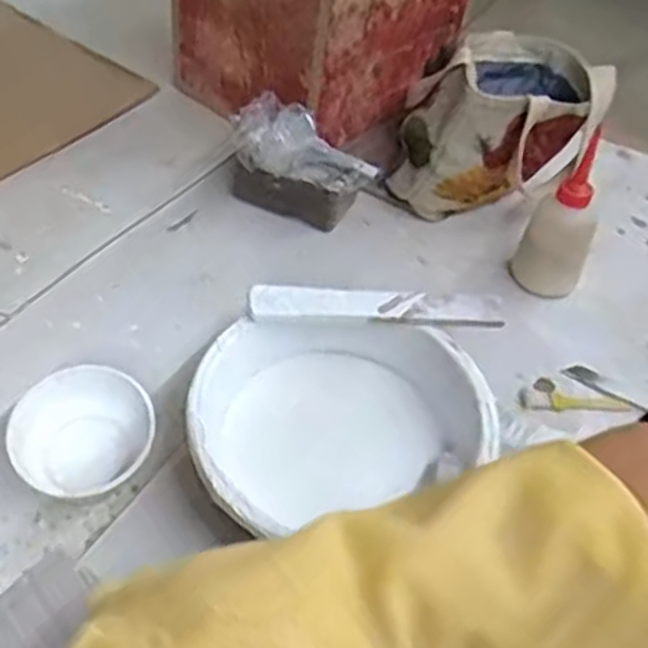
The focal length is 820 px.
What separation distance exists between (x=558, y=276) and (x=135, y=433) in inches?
16.67

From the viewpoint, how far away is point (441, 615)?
0.291 metres

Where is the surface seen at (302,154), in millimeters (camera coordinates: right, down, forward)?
(-23, -179, 854)

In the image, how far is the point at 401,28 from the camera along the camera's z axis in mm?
888

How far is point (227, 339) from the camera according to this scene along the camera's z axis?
662 mm

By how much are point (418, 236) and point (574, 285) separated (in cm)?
16.3

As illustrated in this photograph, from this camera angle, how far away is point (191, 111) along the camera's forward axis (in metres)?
0.974

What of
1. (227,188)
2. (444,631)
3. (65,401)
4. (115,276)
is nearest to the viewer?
(444,631)

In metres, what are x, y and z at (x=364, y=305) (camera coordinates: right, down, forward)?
(0.031, -0.017, 0.682)

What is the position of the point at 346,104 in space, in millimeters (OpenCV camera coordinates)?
(25, -245, 905)

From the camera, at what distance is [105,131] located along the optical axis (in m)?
0.945

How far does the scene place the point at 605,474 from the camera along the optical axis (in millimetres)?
320

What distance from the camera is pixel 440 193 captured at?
87.4cm

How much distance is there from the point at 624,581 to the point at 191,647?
0.146m

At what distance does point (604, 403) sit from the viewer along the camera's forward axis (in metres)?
0.764

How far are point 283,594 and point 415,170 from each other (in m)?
0.647

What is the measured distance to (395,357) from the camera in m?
0.682

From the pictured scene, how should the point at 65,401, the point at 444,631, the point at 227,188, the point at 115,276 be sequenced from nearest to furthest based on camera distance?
1. the point at 444,631
2. the point at 65,401
3. the point at 115,276
4. the point at 227,188

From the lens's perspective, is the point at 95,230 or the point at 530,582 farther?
the point at 95,230

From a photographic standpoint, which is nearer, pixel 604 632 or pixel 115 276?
pixel 604 632

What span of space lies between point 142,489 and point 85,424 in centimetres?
7.4

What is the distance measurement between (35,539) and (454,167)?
0.527m

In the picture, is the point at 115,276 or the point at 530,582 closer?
the point at 530,582
